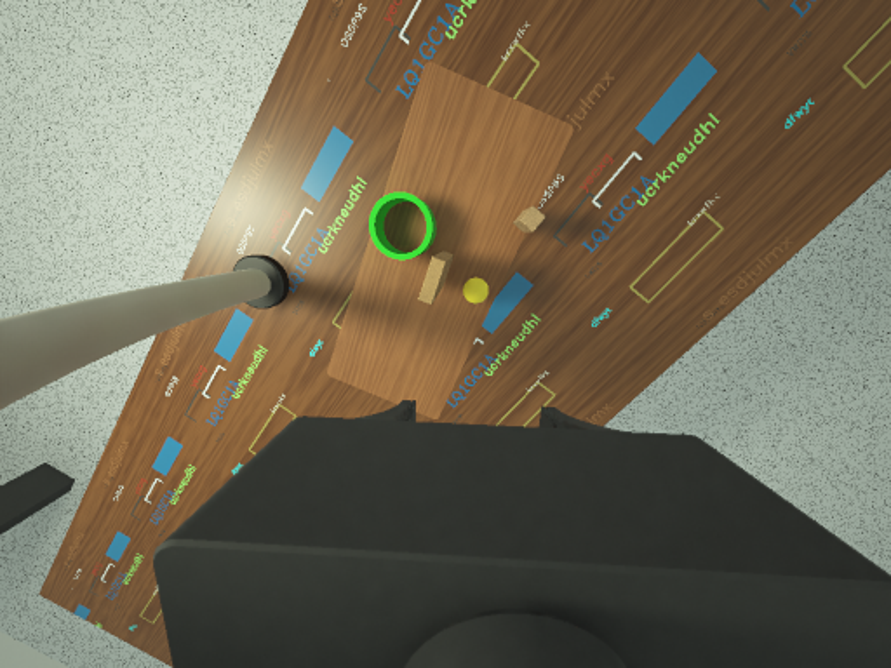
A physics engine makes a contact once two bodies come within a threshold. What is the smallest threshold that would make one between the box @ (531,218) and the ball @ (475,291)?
9.2cm
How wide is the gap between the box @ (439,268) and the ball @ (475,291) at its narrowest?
3.2cm
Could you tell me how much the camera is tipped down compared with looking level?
72°
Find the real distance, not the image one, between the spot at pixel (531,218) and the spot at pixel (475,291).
13.1cm
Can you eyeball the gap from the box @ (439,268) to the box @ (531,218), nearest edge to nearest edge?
10.1cm
